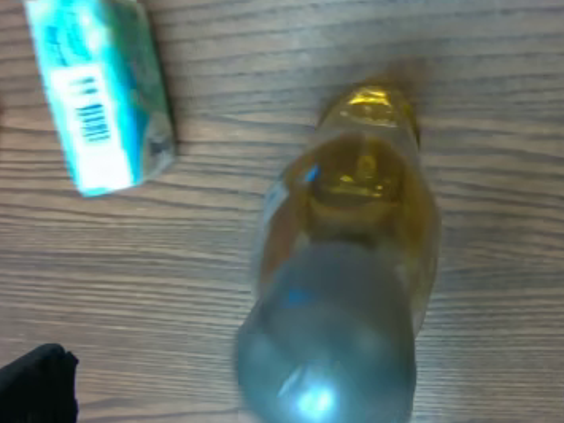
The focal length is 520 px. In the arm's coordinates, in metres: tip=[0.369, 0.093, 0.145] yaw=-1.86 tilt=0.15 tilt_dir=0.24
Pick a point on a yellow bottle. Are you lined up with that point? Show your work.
Yellow bottle: at (348, 236)
Going straight down, the gripper lands at: (334, 373)
Offset right in the picture ~ 0.002 m
Offset up in the picture ~ 0.022 m
Picture right, in the arm's axes = (cos(yaw), sin(yaw)) = (cos(-1.86), sin(-1.86)) = (-0.285, -0.958)
Picture up, in the arm's axes = (-sin(yaw), cos(yaw)) = (0.958, -0.285)
Move = offset right * picture right + offset up * picture up = 0.002 * (-0.285, -0.958) + 0.022 * (0.958, -0.285) = (0.021, -0.008) m
Target = tip + move = (0.369, 0.093) + (0.021, -0.008) = (0.390, 0.085) m
Length of the move = sqrt(0.021**2 + (-0.008)**2) = 0.022 m
Lined up (within 0.02 m)? 0.022 >= 0.02, so no
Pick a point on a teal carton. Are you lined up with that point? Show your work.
Teal carton: at (97, 59)
Going straight down, the gripper lands at: (334, 373)
Offset right in the picture ~ -0.097 m
Offset up in the picture ~ 0.048 m
Picture right, in the arm's axes = (cos(yaw), sin(yaw)) = (cos(-1.86), sin(-1.86)) = (-0.285, -0.958)
Picture up, in the arm's axes = (-sin(yaw), cos(yaw)) = (0.958, -0.285)
Move = offset right * picture right + offset up * picture up = -0.097 * (-0.285, -0.958) + 0.048 * (0.958, -0.285) = (0.074, 0.079) m
Target = tip + move = (0.369, 0.093) + (0.074, 0.079) = (0.443, 0.172) m
Length of the move = sqrt(0.074**2 + 0.079**2) = 0.108 m
Lined up (within 0.02 m)? 0.108 >= 0.02, so no
